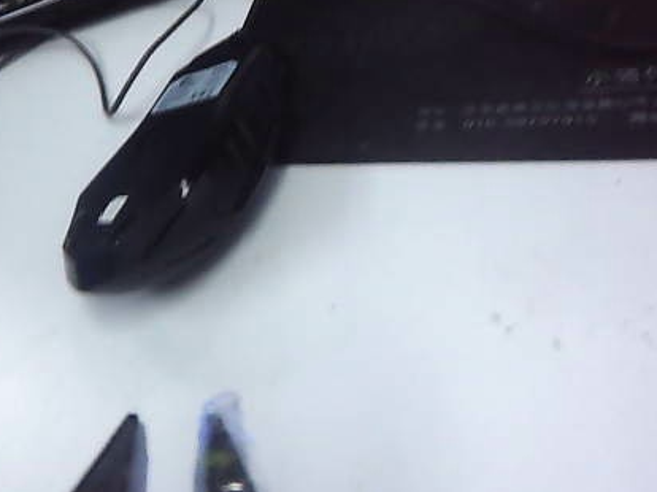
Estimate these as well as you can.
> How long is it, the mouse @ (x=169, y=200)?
11 centimetres
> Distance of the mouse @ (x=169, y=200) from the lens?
23 centimetres
